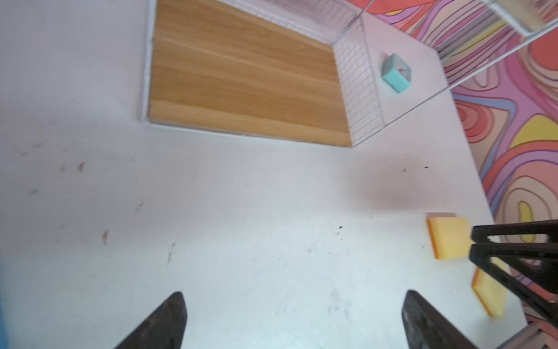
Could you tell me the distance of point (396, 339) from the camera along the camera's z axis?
348mm

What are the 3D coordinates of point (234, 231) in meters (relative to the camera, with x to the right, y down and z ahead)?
(-0.049, 0.060, 0.284)

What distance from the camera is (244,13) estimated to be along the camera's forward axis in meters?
0.367

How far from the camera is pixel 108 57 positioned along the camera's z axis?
27.3cm

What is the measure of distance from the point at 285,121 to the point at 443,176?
1.347ft

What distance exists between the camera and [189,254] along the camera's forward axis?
0.258 meters

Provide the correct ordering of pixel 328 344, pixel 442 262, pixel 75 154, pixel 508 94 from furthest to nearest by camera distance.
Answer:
pixel 508 94 > pixel 442 262 > pixel 328 344 > pixel 75 154

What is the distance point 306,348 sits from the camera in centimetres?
28.6

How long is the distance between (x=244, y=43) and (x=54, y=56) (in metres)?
0.208

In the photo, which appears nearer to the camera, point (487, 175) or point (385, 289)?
point (385, 289)

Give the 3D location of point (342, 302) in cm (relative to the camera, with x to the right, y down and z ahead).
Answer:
(8.4, 15.6, 32.4)

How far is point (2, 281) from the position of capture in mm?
198

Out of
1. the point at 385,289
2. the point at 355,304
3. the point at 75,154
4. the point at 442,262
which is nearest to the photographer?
the point at 75,154

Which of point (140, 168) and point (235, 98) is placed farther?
point (235, 98)

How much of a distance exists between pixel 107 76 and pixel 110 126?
5.3cm

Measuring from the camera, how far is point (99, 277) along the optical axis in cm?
22.3

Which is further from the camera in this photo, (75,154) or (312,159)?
(312,159)

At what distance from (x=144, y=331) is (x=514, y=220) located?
2.710 feet

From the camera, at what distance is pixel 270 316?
0.911 feet

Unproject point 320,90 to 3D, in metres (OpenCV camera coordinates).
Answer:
(0.070, -0.129, 0.399)

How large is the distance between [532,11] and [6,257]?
45.6cm

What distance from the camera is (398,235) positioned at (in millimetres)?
409

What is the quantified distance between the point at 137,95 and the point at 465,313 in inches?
23.83
